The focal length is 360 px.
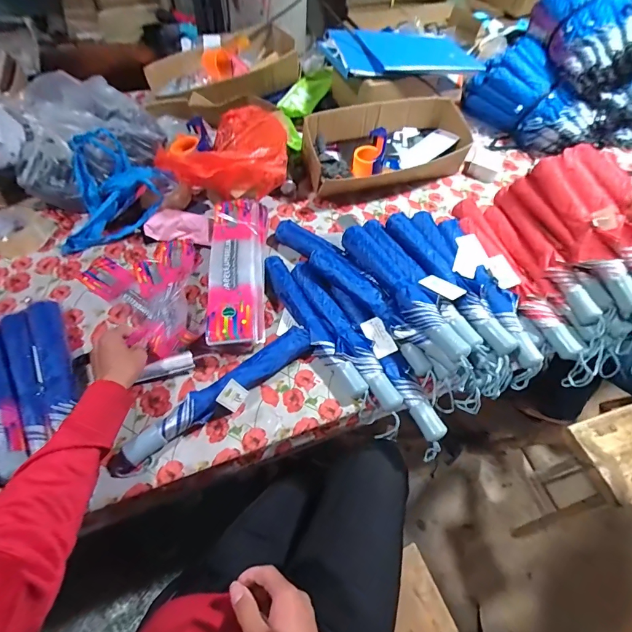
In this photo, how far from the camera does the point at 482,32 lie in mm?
1291

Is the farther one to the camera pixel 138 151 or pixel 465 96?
pixel 465 96

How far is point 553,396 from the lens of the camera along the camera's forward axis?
126.3 cm

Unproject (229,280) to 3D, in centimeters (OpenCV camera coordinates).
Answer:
(-16.1, -6.6, 67.2)

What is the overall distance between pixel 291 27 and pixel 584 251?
1.116m

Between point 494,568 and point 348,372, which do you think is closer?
point 348,372

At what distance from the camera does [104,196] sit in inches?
31.26

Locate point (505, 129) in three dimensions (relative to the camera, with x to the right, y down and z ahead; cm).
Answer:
(56.0, -55.3, 107.9)

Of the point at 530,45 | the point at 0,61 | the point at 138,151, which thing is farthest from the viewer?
the point at 530,45

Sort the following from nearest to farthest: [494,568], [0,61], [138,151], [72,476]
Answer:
[72,476], [138,151], [0,61], [494,568]

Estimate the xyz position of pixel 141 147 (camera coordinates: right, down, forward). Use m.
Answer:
(-0.384, -0.372, 0.803)

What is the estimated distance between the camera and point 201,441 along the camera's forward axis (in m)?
0.581

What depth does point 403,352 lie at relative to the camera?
655 millimetres

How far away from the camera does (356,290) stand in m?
0.673

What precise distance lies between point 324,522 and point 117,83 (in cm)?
159.6

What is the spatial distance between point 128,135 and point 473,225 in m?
0.766

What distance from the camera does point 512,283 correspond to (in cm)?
69.3

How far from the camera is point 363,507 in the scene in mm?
582

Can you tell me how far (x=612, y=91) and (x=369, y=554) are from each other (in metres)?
1.293

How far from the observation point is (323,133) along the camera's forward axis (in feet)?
3.034

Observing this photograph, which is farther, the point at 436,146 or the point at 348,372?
the point at 436,146

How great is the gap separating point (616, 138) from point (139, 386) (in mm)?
1447

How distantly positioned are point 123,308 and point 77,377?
15.5 cm
